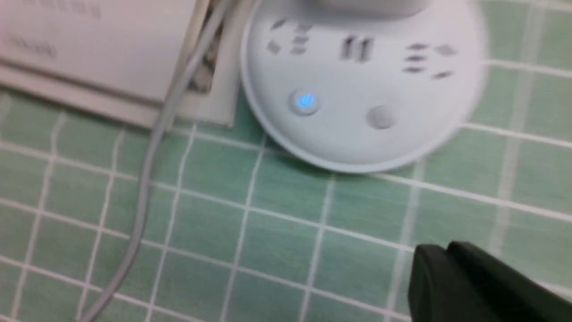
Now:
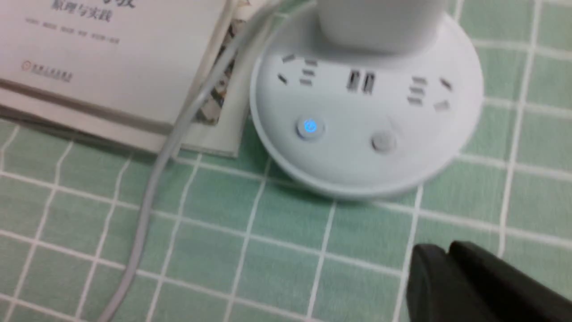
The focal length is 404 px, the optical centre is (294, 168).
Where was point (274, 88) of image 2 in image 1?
[266, 58]
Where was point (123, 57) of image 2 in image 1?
[105, 25]
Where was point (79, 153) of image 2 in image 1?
[73, 123]
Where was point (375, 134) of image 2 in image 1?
[373, 109]
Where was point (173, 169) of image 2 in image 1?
[169, 140]
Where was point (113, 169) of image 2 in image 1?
[108, 139]
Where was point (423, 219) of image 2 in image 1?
[424, 193]
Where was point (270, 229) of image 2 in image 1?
[269, 201]
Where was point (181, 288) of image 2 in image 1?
[184, 257]
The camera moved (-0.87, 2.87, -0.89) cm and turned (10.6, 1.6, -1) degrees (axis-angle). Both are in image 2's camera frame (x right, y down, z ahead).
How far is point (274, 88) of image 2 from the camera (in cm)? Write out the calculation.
Same point in image 1: (266, 58)
Lens distortion: small
Corrected for the turn = (266, 58) rotated by (-10.6, -1.6, 1) degrees = (257, 135)
Disparity in y = 135 - 88 = 47 px
Pixels from centre = 135 - 168 = -33 px
Depth = (focal length * move down - pixels from centre * move ahead) / disparity = (404 * 2.87 - (-33) * (-0.89)) / 47 = (1159.48 - 29.37) / 47 = 1130.11 / 47 = 24.0 cm
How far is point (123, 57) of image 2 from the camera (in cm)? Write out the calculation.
Same point in image 1: (105, 25)
Lens distortion: small
Corrected for the turn = (105, 25) rotated by (-10.6, -1.6, 1) degrees = (102, 100)
Disparity in y = 100 - 57 = 43 px
Pixels from centre = 100 - 168 = -68 px
Depth = (focal length * move down - pixels from centre * move ahead) / disparity = (404 * 2.87 - (-68) * (-0.89)) / 43 = (1159.48 - 60.52) / 43 = 1098.96 / 43 = 25.6 cm
